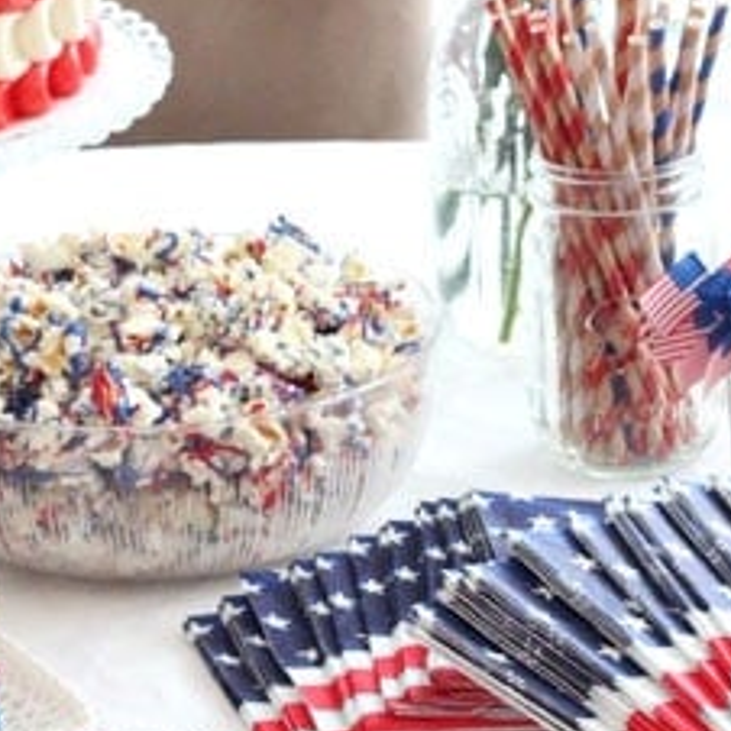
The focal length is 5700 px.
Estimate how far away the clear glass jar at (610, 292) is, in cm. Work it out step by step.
Edges: (615, 174), (627, 475)
Actual size: about 11.4 cm
Size in the image = sqrt((627 - 615)^2 + (475 - 174)^2) = 301 px
Depth = focal length * actual size / size in the image = 5700 * 11.4 / 301 = 215.9 cm
